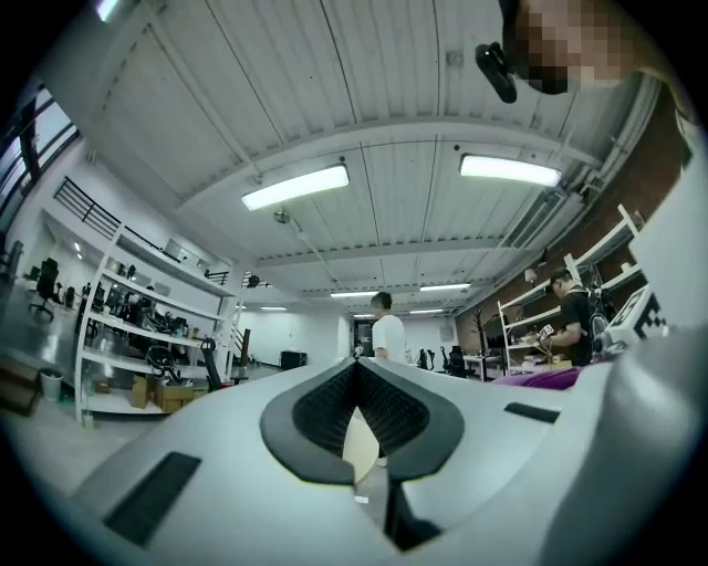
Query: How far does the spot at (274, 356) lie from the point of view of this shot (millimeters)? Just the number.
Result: 5045
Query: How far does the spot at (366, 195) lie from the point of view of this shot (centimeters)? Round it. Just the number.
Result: 197
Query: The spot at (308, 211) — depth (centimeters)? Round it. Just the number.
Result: 223
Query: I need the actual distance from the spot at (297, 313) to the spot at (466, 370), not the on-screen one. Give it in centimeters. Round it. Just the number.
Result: 565
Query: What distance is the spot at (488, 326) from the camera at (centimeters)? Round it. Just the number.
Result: 395
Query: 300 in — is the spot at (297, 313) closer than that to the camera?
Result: Yep.
